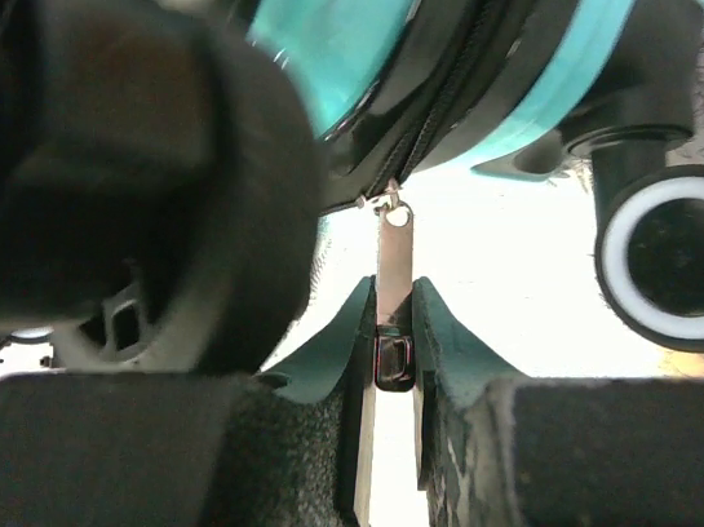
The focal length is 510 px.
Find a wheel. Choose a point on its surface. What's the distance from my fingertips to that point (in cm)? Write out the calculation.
Where the fingertips would meet: at (397, 286), depth: about 14.9 cm
Wheel: at (703, 248), depth: about 13.9 cm
Ahead = object depth - fingertip depth = 13.9 - 14.9 = -1.0 cm
Right of the fingertips: about 8.5 cm
Down from the fingertips: about -1.1 cm
Distance = sqrt(ahead^2 + right^2 + down^2) = sqrt((-1.0)^2 + 8.5^2 + (-1.1)^2) = 8.6 cm
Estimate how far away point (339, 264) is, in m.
0.38
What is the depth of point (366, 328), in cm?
10.5
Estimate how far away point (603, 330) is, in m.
0.21
